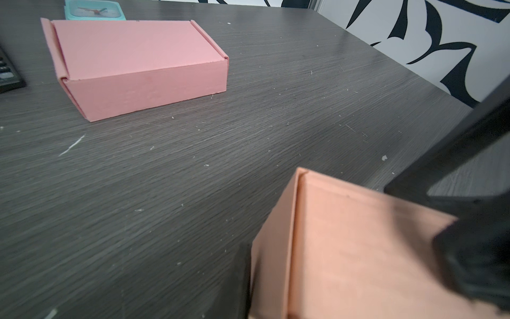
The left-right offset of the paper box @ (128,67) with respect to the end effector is 12.2 centimeters left.
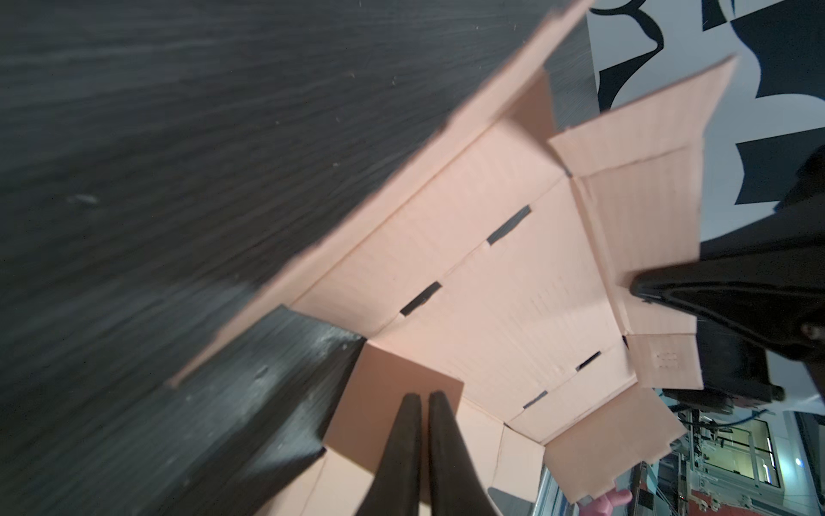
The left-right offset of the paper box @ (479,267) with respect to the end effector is 2.4 centimeters right.
